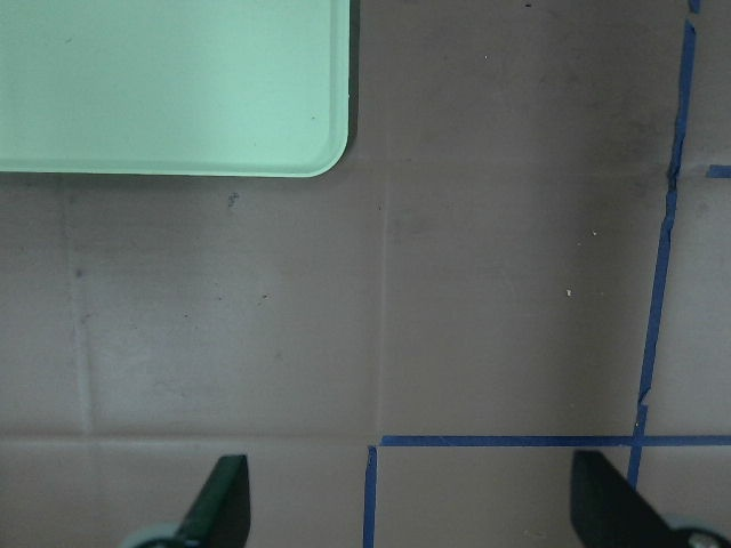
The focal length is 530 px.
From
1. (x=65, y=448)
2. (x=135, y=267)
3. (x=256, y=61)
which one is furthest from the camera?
(x=65, y=448)

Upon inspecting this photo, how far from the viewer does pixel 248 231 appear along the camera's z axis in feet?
1.401

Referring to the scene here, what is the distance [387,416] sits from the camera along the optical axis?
0.461 m

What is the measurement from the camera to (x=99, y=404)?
0.452 meters

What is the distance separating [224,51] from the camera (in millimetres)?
399

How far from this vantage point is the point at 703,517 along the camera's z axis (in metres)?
0.490

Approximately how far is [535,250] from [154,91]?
32.4 cm

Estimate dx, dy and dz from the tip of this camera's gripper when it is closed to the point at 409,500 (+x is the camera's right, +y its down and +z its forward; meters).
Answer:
(0.026, 0.146, 0.317)

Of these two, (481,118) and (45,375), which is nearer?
(481,118)

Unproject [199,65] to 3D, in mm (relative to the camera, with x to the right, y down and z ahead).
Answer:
(-127, -157, 400)

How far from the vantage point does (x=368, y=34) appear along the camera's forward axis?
0.401 meters

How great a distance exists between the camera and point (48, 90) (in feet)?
1.310

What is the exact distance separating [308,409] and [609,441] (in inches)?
10.55

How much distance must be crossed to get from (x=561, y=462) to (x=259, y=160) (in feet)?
1.211

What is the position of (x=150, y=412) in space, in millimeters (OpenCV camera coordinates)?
(-186, 119, 454)

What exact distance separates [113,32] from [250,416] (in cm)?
32.1

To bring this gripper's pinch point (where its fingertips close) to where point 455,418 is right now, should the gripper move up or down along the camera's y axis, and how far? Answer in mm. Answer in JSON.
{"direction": "down", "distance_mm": 68}

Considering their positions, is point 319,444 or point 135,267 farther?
point 319,444

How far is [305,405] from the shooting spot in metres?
0.457

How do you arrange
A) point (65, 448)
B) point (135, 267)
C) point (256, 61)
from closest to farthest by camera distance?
point (256, 61)
point (135, 267)
point (65, 448)

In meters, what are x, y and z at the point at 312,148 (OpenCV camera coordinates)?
(-0.043, -0.098, 0.415)

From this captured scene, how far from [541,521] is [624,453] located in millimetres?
96

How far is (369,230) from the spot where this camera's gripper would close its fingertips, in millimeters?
285

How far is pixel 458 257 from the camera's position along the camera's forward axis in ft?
1.431

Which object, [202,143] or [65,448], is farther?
[65,448]

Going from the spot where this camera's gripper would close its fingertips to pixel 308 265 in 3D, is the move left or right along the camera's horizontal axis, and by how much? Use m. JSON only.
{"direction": "left", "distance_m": 0.060}

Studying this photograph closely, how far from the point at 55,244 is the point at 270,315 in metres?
0.180
